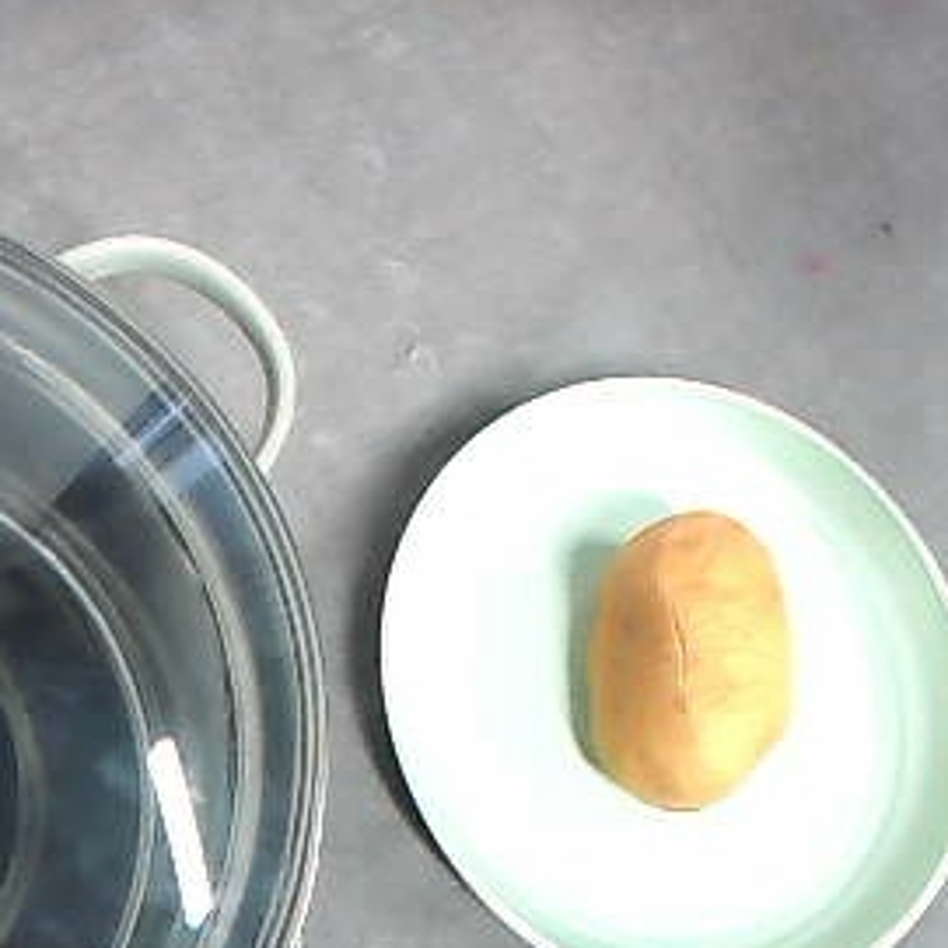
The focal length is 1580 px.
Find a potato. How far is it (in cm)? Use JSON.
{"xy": [694, 620], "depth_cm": 47.2}
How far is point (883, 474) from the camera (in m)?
0.573
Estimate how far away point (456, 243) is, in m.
0.555
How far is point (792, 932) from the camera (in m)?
0.503
